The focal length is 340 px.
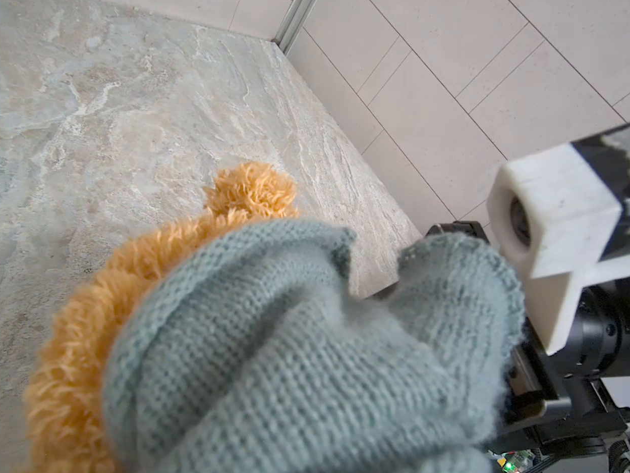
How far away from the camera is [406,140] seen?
2.522 feet

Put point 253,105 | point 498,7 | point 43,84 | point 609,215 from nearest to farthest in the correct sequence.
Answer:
1. point 609,215
2. point 43,84
3. point 253,105
4. point 498,7

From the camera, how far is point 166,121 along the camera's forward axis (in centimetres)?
43.4

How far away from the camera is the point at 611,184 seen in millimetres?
115

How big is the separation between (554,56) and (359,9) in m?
0.361

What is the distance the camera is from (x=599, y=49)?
60.1cm

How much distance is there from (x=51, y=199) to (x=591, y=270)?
14.32 inches

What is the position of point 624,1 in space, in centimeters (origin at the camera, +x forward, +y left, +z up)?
(58.1, -41.7, 29.5)

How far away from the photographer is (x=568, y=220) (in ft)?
0.374

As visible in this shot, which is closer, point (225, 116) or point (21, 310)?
point (21, 310)

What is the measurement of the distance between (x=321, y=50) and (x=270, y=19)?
12.7 centimetres

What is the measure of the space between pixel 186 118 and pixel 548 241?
1.479 feet

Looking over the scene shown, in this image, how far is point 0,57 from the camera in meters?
0.331

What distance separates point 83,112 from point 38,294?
0.217 meters

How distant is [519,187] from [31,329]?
0.973 feet

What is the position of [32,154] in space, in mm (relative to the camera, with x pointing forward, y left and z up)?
(291, 265, 72)

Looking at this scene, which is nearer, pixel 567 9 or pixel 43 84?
pixel 43 84

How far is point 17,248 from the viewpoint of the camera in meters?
0.238

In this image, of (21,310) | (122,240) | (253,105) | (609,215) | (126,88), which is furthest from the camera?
(253,105)

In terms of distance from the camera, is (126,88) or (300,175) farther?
(300,175)

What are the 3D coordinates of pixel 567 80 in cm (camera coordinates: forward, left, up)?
(62.5, -38.3, 22.0)

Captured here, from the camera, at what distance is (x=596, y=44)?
0.602 meters

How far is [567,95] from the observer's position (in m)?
0.627
